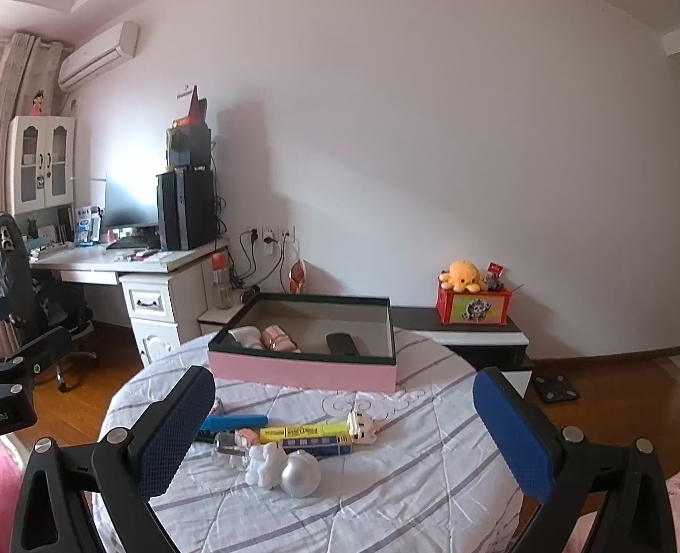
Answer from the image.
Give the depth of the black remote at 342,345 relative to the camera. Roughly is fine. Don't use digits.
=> Five hundred thirteen millimetres
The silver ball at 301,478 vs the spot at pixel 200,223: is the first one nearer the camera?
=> Yes
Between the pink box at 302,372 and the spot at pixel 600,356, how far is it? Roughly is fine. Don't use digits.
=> Two thousand ninety-four millimetres
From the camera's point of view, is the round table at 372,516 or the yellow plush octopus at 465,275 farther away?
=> The yellow plush octopus
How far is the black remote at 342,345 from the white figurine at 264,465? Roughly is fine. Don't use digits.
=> Two hundred eighty-eight millimetres
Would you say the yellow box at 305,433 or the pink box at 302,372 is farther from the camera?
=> The pink box
